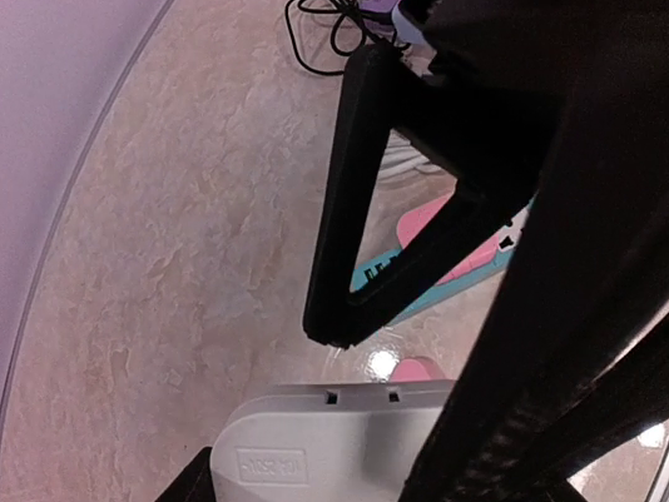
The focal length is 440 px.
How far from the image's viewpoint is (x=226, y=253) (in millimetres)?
414

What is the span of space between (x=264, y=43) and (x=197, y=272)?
10.53 inches

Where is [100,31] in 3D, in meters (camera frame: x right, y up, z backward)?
(-0.321, 0.295, -0.495)

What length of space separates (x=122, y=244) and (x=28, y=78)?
25.0cm

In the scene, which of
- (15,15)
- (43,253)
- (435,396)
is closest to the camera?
(435,396)

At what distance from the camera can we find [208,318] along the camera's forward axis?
404mm

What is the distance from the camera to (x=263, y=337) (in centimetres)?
38.3

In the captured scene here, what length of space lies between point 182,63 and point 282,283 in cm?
32.1

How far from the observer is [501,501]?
6.1 centimetres

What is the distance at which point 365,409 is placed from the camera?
0.079 m

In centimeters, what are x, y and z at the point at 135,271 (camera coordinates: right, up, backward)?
(-21.3, -2.1, -44.4)

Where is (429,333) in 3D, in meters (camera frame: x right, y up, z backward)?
(0.074, -0.066, -0.341)

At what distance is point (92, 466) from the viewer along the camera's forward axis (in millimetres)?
410

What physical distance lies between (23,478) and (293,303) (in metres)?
0.475

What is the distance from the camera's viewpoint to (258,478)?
0.257 ft

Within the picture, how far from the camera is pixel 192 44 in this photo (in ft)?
1.658

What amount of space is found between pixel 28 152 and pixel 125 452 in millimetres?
382

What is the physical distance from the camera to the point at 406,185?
0.375 metres

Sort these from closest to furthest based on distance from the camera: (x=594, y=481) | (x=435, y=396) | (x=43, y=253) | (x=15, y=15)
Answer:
(x=435, y=396) → (x=594, y=481) → (x=15, y=15) → (x=43, y=253)

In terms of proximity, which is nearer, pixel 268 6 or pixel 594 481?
pixel 594 481

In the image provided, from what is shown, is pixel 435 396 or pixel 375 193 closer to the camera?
pixel 435 396

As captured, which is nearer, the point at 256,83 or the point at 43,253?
the point at 256,83

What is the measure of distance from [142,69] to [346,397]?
0.580 m
